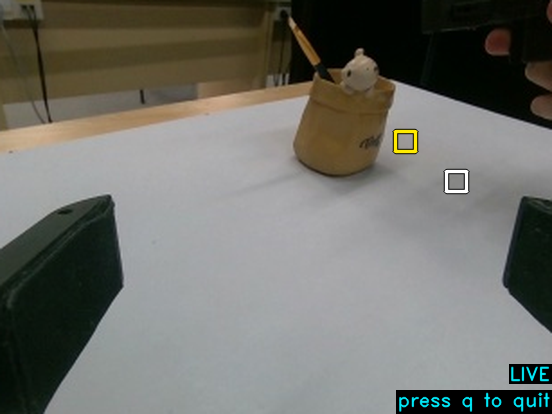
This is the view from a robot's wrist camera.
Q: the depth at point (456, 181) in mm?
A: Looks like 374mm.
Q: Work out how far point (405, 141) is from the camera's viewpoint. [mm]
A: Roughly 448mm.
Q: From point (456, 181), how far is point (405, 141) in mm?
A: That's roughly 92mm.
